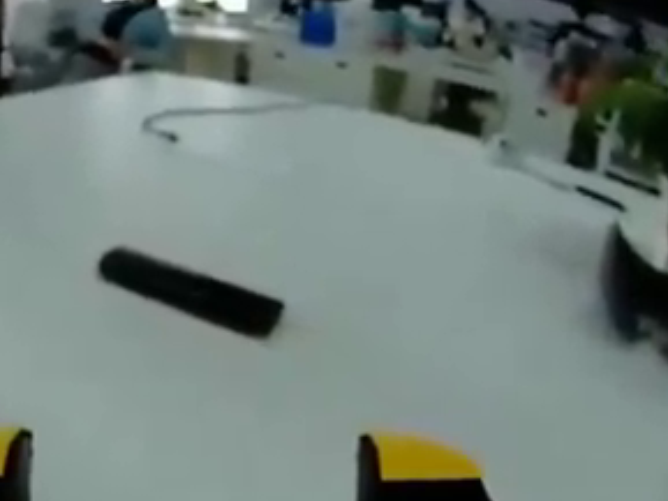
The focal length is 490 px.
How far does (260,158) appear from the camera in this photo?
27.48 inches

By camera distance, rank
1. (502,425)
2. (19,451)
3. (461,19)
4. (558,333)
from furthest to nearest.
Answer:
1. (461,19)
2. (558,333)
3. (502,425)
4. (19,451)

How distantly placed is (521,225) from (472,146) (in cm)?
41.8

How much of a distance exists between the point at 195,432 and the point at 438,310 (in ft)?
0.784

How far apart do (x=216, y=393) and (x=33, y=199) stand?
1.089 feet

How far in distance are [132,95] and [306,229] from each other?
2.172ft

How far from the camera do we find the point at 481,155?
3.133 feet

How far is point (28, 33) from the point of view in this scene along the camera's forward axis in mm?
2311

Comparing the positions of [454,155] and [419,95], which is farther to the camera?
[419,95]

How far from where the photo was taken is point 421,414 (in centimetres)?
30.5

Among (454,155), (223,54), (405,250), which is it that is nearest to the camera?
(405,250)

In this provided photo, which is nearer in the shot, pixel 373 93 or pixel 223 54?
pixel 373 93

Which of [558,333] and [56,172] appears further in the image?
[56,172]

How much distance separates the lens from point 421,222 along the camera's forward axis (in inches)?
22.93

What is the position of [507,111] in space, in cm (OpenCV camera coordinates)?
(97.6, -70.1, 248.2)

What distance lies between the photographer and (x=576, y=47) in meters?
2.807

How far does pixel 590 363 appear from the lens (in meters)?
0.383

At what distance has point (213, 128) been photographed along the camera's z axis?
80.0 cm

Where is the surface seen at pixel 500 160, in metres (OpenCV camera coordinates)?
(0.332, -0.162, 0.910)

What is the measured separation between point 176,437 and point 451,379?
194 mm

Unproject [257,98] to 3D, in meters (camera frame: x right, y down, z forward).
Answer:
(-0.168, -0.351, 1.083)

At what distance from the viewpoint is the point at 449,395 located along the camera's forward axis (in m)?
0.325

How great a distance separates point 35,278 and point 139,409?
0.162 m
